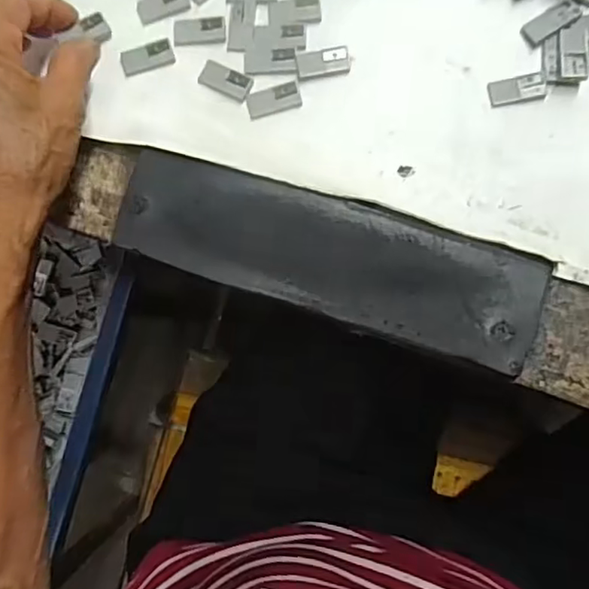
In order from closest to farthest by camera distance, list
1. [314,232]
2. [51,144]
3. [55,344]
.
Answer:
[51,144] → [314,232] → [55,344]

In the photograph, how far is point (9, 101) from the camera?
0.25 meters

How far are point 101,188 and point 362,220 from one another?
0.14 metres

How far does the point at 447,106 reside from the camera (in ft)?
1.01

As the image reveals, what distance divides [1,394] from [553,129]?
302 mm

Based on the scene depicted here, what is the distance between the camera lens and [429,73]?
0.31 meters

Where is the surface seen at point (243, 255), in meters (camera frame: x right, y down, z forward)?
(-0.026, -0.020, 0.294)

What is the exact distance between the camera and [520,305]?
0.29 meters

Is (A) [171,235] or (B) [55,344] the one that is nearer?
(A) [171,235]

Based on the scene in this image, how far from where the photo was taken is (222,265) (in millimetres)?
294

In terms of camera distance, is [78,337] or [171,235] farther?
[78,337]

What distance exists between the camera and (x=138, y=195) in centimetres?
29.8

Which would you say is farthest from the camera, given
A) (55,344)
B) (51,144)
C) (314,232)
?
(55,344)

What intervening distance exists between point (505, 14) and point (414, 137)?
0.275 ft

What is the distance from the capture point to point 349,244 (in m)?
0.29

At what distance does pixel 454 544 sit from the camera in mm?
481

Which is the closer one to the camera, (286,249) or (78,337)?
(286,249)

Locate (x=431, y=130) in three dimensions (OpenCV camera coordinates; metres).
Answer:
(0.071, -0.086, 0.306)

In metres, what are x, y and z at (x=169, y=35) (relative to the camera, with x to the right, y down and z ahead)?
(-0.069, -0.142, 0.314)

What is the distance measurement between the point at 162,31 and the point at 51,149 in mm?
102

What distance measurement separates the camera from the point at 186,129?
0.986ft

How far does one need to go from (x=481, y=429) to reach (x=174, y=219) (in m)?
0.37

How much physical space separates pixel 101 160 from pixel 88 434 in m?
0.20
